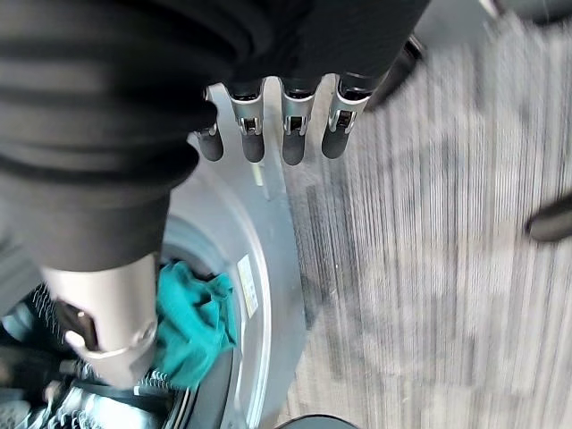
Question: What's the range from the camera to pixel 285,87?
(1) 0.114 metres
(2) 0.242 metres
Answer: 1

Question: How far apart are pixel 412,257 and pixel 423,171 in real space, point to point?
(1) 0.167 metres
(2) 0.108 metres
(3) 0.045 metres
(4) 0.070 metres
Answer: 1

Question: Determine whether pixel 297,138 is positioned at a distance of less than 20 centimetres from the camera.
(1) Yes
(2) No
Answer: 1

